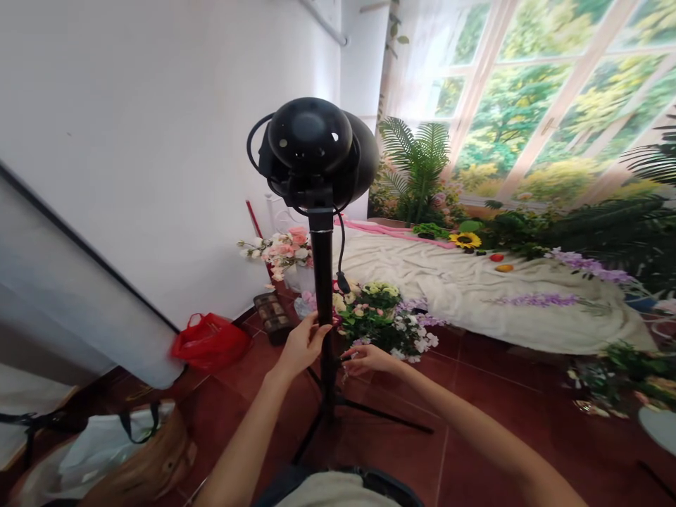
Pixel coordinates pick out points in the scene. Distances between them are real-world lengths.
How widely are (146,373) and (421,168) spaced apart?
2546mm

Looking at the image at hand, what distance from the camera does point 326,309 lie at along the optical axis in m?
0.352

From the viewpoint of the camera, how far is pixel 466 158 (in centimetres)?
195.6

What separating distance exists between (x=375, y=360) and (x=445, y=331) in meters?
1.380

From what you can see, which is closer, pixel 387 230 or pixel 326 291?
pixel 326 291

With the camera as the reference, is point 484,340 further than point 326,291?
Yes

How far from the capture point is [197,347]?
3.852 feet

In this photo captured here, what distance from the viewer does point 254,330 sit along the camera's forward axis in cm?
151.8

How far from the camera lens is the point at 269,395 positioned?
315 millimetres

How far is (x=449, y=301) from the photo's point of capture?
4.590 feet

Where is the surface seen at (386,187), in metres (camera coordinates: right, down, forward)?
(0.478, -0.876, 2.280)

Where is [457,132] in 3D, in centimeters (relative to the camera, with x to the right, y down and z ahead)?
(93.9, -126.5, 183.3)

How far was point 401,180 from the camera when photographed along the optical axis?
2039mm

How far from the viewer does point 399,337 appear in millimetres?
1196

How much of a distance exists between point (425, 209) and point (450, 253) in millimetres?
815

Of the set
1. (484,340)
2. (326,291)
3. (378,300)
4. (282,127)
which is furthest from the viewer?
(484,340)

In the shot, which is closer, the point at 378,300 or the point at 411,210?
the point at 378,300

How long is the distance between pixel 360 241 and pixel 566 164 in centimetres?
160.6

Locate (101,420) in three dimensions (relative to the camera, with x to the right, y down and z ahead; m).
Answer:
(-0.922, 0.862, 0.812)

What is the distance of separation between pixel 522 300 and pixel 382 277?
2.413 feet

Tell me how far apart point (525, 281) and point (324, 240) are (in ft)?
6.157

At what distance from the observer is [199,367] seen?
1.207 meters

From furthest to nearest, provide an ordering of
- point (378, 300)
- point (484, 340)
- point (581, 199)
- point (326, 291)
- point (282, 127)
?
point (581, 199)
point (484, 340)
point (378, 300)
point (326, 291)
point (282, 127)
